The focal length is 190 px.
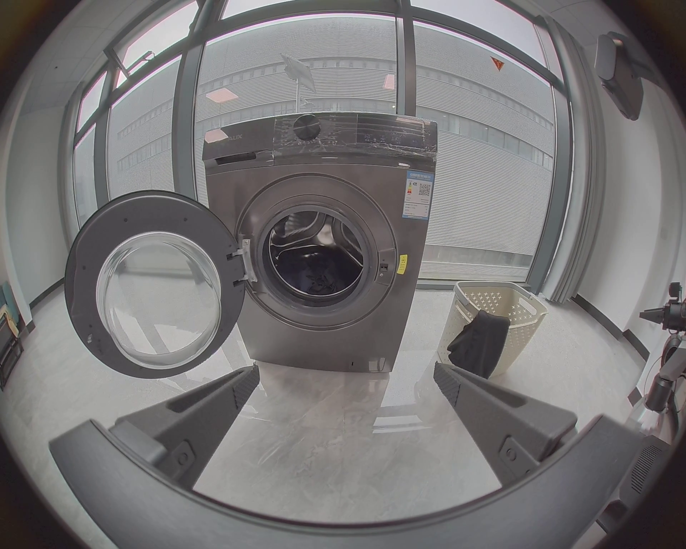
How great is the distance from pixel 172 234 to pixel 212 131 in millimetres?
288

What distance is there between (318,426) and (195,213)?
2.268 feet

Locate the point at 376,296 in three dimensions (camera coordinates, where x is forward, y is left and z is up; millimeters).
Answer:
(525, -95, -63)

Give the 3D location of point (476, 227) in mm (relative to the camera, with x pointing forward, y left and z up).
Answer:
(1177, -991, 346)

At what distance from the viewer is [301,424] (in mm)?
494

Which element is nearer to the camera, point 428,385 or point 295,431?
point 295,431

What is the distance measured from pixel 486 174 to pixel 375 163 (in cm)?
121.1

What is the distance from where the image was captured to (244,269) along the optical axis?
0.492m

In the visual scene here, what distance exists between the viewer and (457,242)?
4.055 ft

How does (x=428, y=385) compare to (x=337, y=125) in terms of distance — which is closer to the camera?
(x=337, y=125)

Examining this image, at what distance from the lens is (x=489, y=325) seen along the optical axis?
1.481 feet

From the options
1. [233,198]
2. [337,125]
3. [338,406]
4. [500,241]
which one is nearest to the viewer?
[337,125]

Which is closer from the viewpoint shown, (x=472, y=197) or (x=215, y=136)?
(x=215, y=136)

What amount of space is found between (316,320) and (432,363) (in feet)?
1.850

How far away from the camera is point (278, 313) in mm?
579

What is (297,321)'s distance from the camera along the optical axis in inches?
22.99

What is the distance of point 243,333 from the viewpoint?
0.630 m

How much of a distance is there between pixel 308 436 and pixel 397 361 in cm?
46.4

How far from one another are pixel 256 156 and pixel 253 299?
414mm

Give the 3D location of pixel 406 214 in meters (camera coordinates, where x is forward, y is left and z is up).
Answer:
(0.416, -0.151, 0.142)

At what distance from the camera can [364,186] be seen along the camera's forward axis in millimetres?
396

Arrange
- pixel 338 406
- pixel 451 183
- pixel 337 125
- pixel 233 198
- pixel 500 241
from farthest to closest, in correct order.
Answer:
pixel 500 241 > pixel 451 183 > pixel 338 406 > pixel 233 198 > pixel 337 125

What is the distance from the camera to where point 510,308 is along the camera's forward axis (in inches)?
26.77
